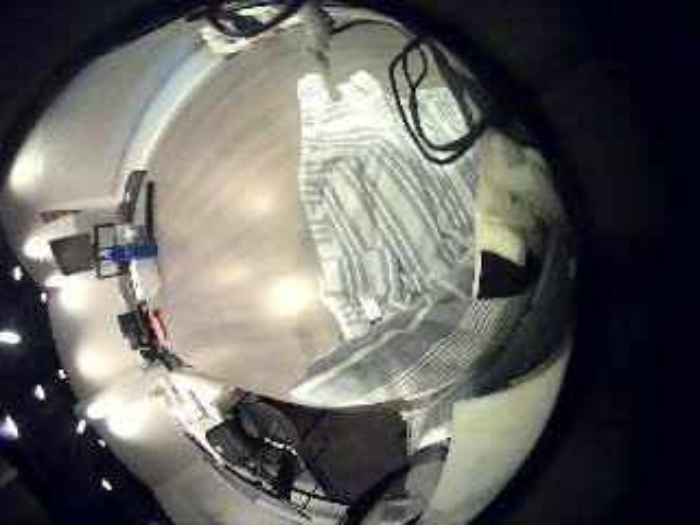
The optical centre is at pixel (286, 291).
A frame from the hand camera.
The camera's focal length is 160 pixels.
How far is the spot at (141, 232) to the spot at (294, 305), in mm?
Roughly 854 millimetres.
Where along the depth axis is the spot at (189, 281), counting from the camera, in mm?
Somewhere near 483 millimetres.
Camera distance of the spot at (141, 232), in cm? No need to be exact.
Its depth is about 61 centimetres.
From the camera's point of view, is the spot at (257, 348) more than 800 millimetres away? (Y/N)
N
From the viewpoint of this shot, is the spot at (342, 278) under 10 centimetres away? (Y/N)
N
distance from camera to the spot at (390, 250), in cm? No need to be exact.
The camera is 19 centimetres from the spot at (390, 250).
